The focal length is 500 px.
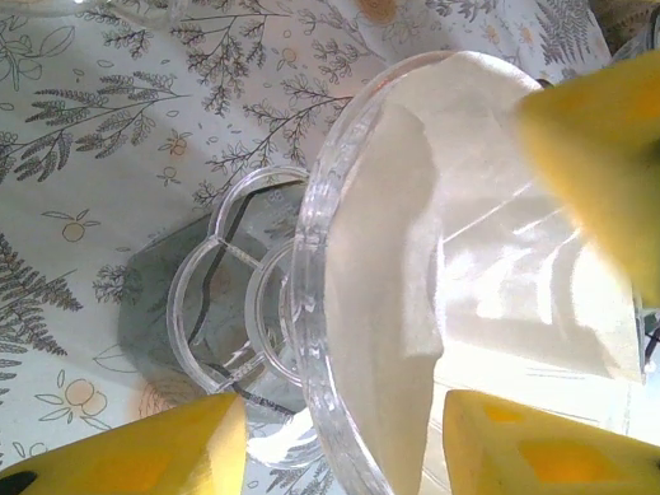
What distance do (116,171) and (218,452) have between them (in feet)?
0.60

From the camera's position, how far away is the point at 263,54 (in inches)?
11.14

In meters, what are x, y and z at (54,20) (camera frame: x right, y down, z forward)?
(-0.125, -0.102, 0.219)

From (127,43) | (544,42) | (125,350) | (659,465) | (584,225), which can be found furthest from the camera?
(544,42)

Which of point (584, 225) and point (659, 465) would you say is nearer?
point (659, 465)

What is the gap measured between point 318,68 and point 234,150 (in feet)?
0.28

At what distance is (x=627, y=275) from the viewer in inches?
3.20

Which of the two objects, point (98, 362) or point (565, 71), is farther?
point (565, 71)

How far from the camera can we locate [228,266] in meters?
0.25

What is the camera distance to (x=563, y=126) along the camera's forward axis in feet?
0.25

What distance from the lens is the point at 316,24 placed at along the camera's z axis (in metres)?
0.31

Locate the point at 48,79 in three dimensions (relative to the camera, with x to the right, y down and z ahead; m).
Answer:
(-0.124, -0.074, 0.215)

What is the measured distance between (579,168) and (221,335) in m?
0.20

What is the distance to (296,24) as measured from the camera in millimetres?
301

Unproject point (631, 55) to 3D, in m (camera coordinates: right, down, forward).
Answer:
(0.126, -0.080, 0.202)

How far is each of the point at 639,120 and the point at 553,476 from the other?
0.05m

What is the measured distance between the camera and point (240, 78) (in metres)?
0.27

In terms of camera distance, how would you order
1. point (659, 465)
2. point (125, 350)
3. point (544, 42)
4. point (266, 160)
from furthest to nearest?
point (544, 42)
point (266, 160)
point (125, 350)
point (659, 465)

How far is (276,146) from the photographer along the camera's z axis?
0.28m

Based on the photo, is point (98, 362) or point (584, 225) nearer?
point (584, 225)

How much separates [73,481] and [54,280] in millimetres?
164

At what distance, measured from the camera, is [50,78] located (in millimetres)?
215

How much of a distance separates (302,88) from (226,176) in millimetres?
78
